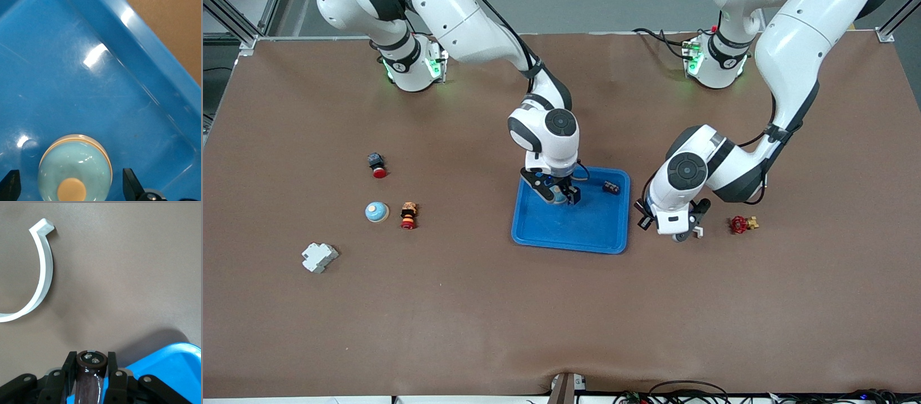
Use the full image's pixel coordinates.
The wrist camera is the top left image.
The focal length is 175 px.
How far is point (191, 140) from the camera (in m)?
0.155
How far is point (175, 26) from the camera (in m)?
0.159
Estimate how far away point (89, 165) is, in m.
0.134
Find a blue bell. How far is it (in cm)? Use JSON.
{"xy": [75, 179], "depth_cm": 13.3}
